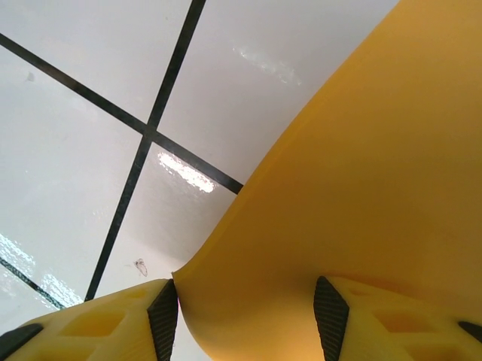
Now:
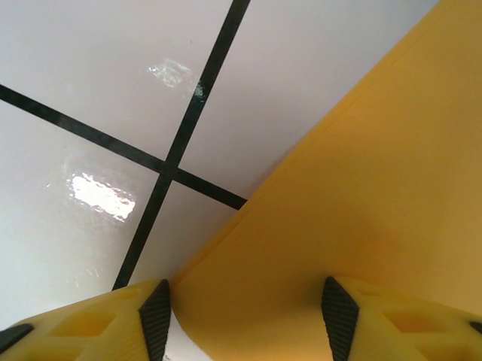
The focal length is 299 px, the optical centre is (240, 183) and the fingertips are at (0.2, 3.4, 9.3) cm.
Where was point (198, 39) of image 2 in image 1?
[172, 16]
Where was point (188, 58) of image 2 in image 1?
[163, 33]
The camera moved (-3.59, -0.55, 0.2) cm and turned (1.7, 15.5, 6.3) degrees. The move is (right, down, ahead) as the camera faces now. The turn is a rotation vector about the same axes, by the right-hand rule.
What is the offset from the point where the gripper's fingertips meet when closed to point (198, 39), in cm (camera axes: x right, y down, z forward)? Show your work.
In image 1: (172, 16)
Lens distortion: small
With the camera's turn undone = (172, 16) rotated by (-1.7, -15.5, -6.3) degrees = (61, 23)
Parallax in x = 61 - 198 = -137 px
Pixels from centre = 61 - 240 = -179 px
Depth = (focal length * move right - pixels from centre * move ahead) / parallax = (299 * (-3.59) - (-179) * 0.2) / (-137) = (-1073.41 - (-35.8)) / (-137) = -1037.61 / (-137) = 7.6 cm
Right of the camera = (x - centre x) * depth / focal length = (198 - 240) * 7.6 / 299 = -1.1 cm
Down from the camera = (y - centre y) * depth / focal length = (39 - 183) * 7.6 / 299 = -3.7 cm
From the fingertips = (right, down, depth) - fingertips = (-1.1, -3.7, 7.6) - (0.2, 3.4, 9.3) = (-1.3, -7.1, -1.7) cm
If I closed now, would that point be between the fingertips? no
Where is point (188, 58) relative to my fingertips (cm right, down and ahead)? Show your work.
In image 1: (163, 33)
Lens distortion: small
With the camera's turn undone = (163, 33) rotated by (-1.7, -15.5, -6.3) degrees = (52, 41)
Parallax in x = 52 - 188 = -136 px
Pixels from centre = 52 - 240 = -188 px
Depth = (focal length * move right - pixels from centre * move ahead) / parallax = (299 * (-3.59) - (-188) * 0.2) / (-136) = (-1073.41 - (-37.6)) / (-136) = -1035.81 / (-136) = 7.6 cm
Right of the camera = (x - centre x) * depth / focal length = (188 - 240) * 7.6 / 299 = -1.3 cm
Down from the camera = (y - centre y) * depth / focal length = (58 - 183) * 7.6 / 299 = -3.2 cm
From the fingertips = (right, down, depth) - fingertips = (-1.3, -3.2, 7.6) - (0.2, 3.4, 9.3) = (-1.5, -6.6, -1.7) cm
If I closed now, would that point be between the fingertips? no
